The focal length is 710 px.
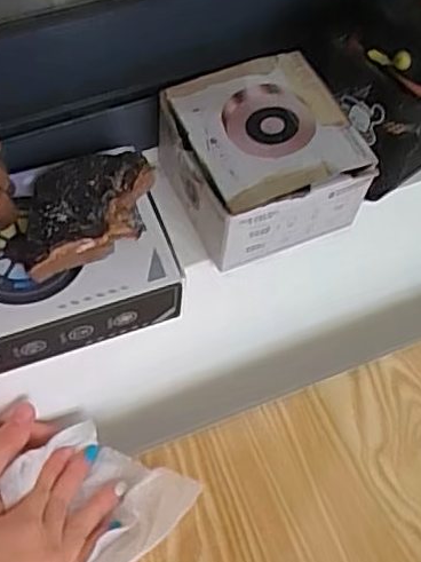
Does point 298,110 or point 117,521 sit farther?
point 117,521

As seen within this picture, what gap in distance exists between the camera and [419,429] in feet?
1.759

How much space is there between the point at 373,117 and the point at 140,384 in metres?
0.266

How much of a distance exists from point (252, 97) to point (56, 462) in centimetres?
27.6

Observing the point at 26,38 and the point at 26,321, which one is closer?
the point at 26,321

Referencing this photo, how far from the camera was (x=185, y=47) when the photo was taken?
44.6 cm

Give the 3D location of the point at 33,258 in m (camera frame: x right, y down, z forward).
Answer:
(-0.091, -0.012, 0.365)

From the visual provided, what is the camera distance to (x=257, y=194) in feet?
1.291

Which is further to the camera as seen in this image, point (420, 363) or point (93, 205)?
point (420, 363)

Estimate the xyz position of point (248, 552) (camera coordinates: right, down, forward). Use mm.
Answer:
(26, 182, 488)

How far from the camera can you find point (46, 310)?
0.374 meters

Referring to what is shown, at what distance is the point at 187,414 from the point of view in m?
0.654

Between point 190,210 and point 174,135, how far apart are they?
0.173 feet

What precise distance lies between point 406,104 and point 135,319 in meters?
0.201

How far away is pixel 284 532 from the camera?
0.494 m

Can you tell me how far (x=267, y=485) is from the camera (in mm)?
509

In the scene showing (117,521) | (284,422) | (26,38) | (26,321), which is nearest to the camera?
(26,321)

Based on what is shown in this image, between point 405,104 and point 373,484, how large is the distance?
10.59 inches

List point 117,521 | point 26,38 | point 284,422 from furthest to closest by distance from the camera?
point 284,422
point 117,521
point 26,38

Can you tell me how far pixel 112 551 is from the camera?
1.552 feet

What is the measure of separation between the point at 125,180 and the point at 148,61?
10.4 centimetres

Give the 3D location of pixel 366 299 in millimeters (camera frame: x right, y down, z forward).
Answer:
(134, 15, 608)

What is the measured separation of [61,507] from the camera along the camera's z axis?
0.473 metres
